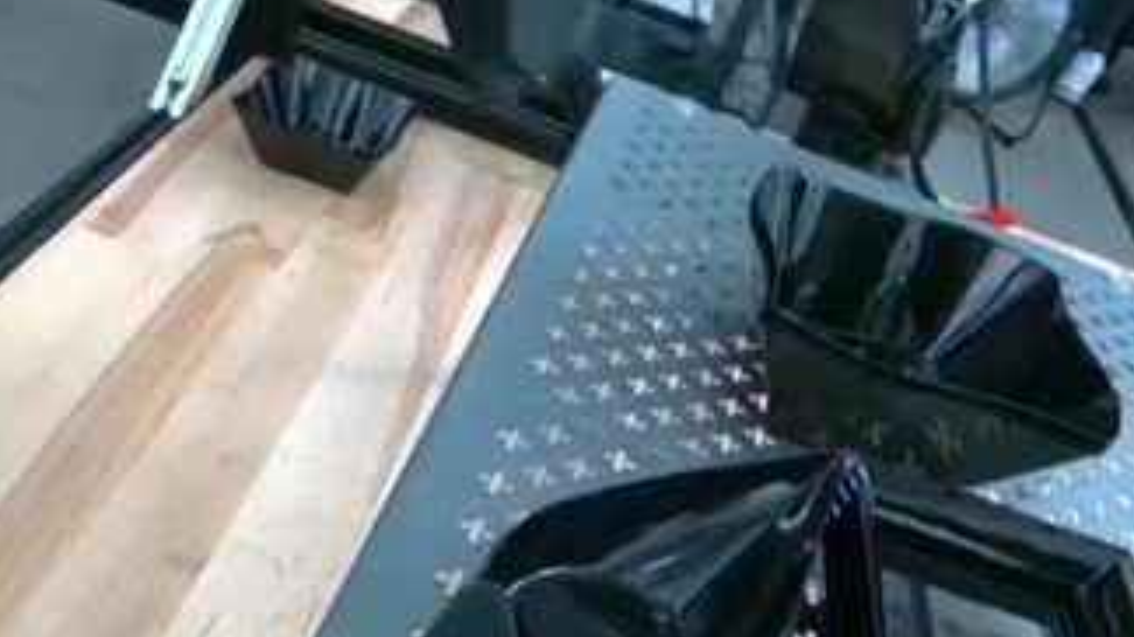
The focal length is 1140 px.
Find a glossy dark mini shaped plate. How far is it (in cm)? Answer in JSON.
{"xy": [918, 330], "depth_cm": 29.7}
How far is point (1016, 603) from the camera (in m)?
0.23
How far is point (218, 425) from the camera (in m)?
0.46
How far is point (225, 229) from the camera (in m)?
0.57
